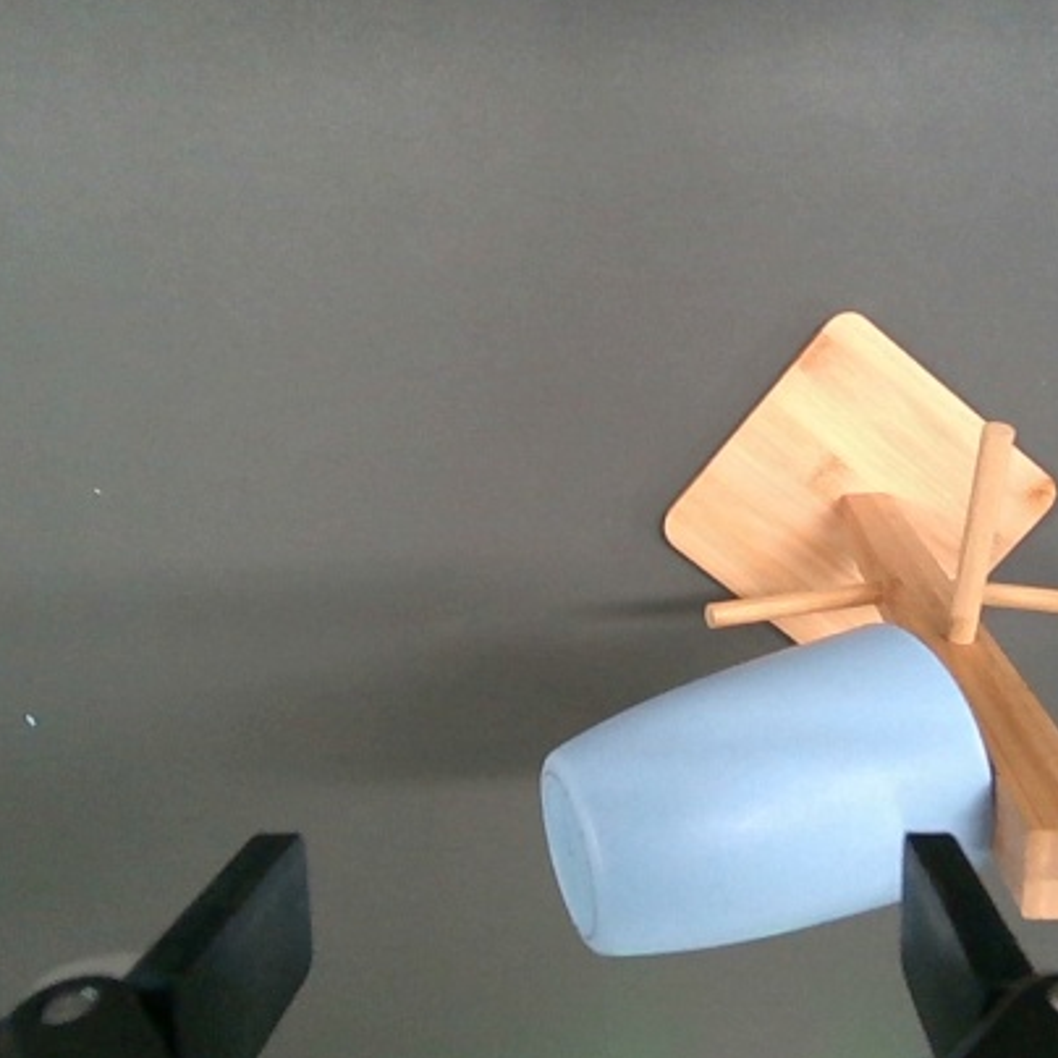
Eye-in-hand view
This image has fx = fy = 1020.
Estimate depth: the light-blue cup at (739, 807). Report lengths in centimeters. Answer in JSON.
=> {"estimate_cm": 24.7}
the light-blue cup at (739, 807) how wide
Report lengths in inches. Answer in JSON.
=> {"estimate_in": 2.7}
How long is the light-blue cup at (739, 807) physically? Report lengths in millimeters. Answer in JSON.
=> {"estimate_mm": 114}
